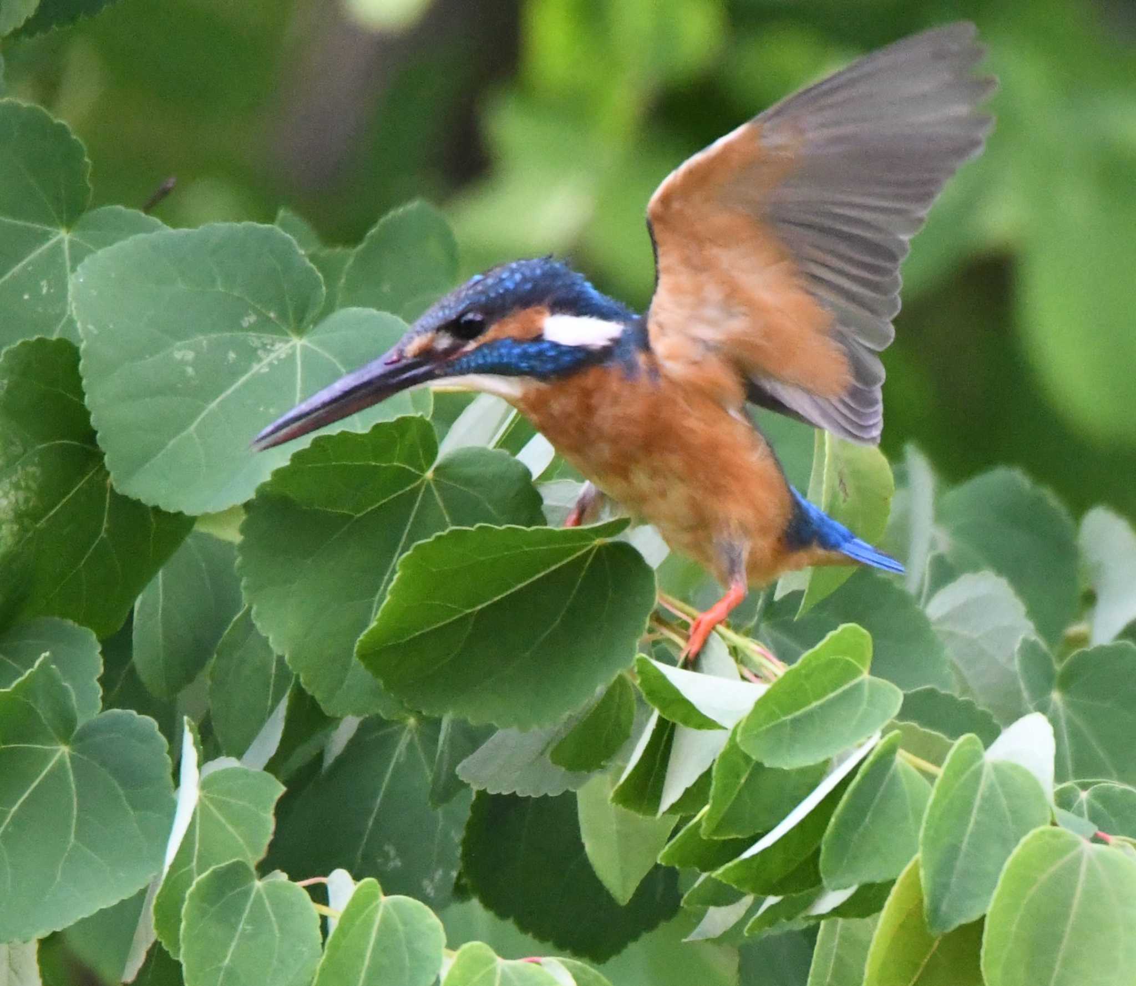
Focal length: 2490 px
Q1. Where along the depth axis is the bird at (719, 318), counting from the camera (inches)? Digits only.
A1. 14.9

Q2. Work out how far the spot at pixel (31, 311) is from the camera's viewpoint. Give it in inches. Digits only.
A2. 13.7

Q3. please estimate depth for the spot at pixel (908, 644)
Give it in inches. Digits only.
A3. 14.4

